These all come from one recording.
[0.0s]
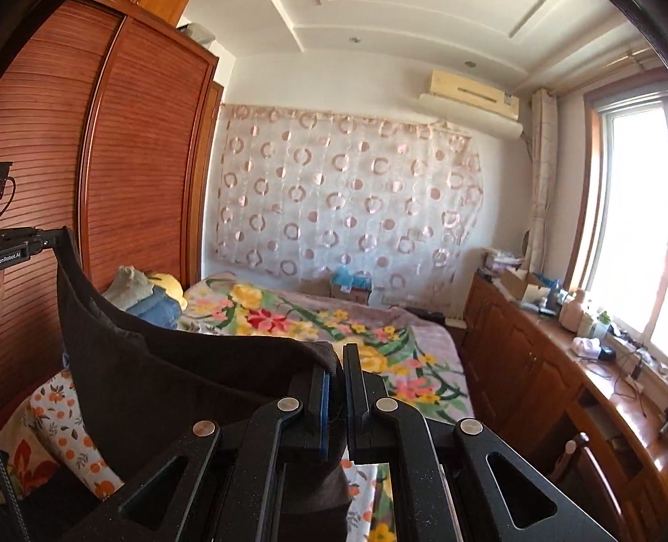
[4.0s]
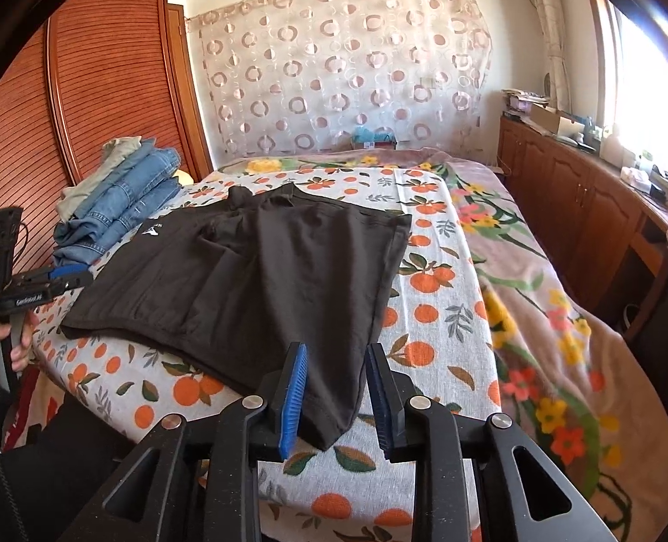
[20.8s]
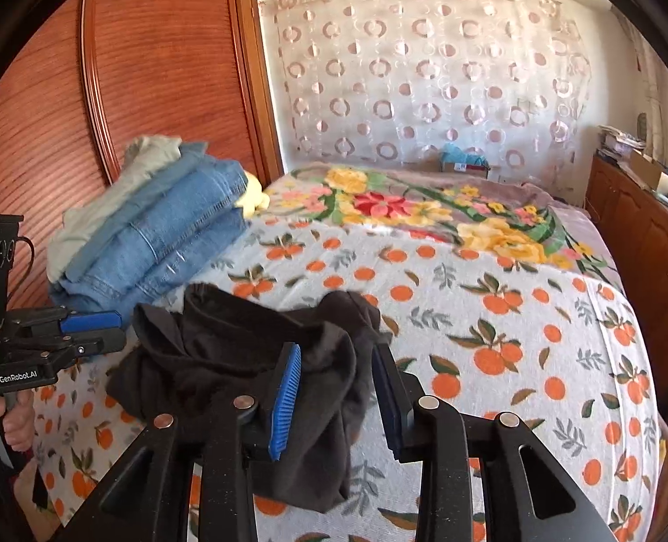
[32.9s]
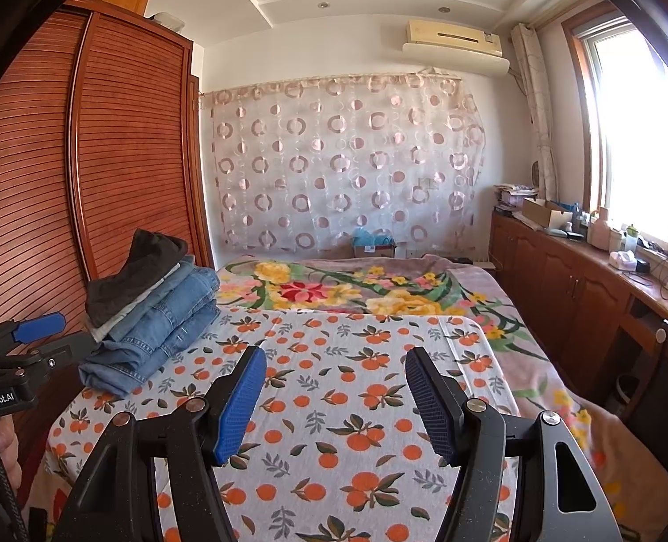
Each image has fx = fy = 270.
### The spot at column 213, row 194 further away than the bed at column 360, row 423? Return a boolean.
true

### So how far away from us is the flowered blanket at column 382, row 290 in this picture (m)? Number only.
1.25

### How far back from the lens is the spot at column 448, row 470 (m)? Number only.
0.24

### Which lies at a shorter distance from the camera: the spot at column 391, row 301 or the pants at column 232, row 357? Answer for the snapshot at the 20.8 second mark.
pants at column 232, row 357

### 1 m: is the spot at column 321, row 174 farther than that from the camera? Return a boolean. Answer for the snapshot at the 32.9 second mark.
true

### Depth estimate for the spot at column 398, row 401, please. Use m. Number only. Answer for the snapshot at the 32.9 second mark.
0.36

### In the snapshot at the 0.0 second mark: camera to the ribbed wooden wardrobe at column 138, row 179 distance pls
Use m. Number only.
0.95

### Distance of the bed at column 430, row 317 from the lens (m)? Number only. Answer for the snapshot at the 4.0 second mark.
0.20

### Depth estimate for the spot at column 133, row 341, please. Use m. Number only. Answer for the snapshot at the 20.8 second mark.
0.23

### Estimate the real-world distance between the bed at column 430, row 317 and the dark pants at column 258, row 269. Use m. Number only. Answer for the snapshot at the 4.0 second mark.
0.16

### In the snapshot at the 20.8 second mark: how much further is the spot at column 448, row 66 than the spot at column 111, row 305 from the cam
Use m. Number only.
1.09

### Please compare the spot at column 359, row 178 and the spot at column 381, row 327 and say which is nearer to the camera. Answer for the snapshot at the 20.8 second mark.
spot at column 381, row 327

